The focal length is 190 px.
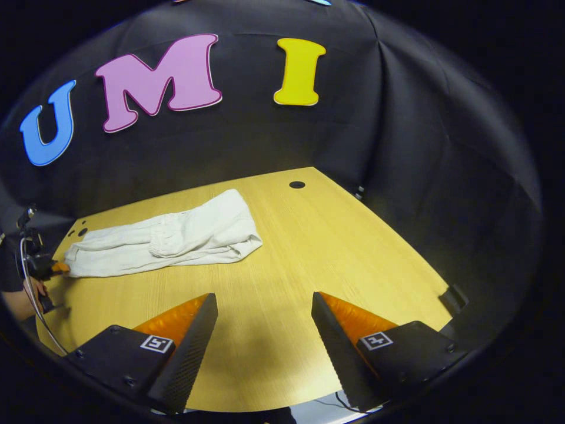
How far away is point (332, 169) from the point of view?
791mm

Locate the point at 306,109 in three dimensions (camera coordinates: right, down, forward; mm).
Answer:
(93, -394, 557)

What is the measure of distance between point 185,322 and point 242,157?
0.63m

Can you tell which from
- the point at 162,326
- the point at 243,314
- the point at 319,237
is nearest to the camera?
the point at 162,326

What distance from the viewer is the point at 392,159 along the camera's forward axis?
0.63 meters

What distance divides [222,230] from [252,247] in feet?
0.26

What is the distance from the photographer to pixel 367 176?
2.564 feet

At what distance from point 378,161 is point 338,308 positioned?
0.76m

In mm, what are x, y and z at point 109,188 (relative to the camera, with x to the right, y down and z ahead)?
(-638, -107, 478)

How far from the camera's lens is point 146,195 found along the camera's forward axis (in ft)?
1.92

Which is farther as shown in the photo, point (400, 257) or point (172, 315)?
point (400, 257)

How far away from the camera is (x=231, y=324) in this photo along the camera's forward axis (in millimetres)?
252

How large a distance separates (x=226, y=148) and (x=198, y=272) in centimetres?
45.1

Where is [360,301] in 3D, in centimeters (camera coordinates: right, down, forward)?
(14.5, 17.9, 28.5)

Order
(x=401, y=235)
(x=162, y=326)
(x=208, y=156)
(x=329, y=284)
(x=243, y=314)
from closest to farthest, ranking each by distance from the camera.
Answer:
(x=162, y=326) < (x=243, y=314) < (x=329, y=284) < (x=208, y=156) < (x=401, y=235)

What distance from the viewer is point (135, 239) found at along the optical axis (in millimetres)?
410

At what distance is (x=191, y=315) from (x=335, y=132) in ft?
2.53

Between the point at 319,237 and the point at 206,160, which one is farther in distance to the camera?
the point at 206,160

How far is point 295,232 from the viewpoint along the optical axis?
0.45 m

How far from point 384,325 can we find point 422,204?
2.241ft

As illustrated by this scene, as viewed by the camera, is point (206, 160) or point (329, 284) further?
point (206, 160)

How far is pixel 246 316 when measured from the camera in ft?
0.88

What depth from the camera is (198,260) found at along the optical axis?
1.209 ft
